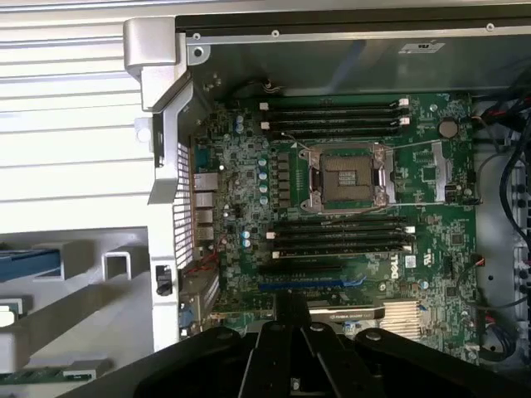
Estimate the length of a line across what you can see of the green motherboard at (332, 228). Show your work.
Real size ≈ 29.0 cm
Endpoints: (213, 230), (474, 227)
Size in pixels = √((474 - 213)² + (230 - 227)²) = 261 px
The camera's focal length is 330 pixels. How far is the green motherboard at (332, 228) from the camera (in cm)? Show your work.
Distance from the camera = focal length × real size / size in pixels = 330 × 29.0 / 261 = 36.7 cm
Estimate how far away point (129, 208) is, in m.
0.373
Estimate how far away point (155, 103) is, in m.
0.210
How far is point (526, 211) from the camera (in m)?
0.356
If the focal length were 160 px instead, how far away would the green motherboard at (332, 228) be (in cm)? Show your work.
Distance from the camera = focal length × real size / size in pixels = 160 × 29.0 / 261 = 17.8 cm
